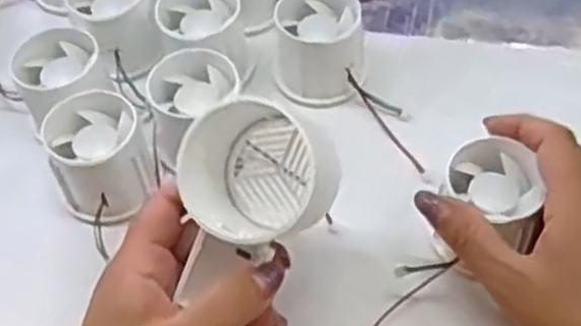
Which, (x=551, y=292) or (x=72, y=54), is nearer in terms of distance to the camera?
(x=551, y=292)

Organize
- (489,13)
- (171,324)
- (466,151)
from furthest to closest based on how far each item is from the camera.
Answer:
(489,13) > (466,151) > (171,324)

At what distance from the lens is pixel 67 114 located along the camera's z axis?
1.371ft

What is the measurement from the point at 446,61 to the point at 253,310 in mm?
240

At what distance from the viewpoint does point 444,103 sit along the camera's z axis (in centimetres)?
46.1

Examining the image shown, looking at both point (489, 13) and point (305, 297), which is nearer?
point (305, 297)

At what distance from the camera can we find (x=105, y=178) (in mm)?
402

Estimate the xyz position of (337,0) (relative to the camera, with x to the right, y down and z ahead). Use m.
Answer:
(0.028, -0.097, 0.459)

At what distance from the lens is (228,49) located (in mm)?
464

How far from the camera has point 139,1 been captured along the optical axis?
1.519 feet

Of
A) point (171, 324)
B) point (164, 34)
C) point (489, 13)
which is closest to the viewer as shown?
point (171, 324)

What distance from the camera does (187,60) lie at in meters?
0.431

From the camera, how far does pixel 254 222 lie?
1.086 ft

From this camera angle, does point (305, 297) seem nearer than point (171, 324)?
No

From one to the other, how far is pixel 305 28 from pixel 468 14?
0.123m

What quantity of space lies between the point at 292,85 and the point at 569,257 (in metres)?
0.203

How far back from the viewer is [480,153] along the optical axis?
384 millimetres

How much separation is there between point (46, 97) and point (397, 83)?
0.206 meters

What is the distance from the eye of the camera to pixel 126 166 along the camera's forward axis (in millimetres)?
402

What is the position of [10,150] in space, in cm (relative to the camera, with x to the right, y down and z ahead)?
(-17.5, -0.8, 47.8)

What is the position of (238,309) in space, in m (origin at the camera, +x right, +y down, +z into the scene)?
(-0.022, 0.060, 0.309)

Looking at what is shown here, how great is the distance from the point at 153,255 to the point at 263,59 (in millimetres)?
193

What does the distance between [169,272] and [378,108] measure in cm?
17.9
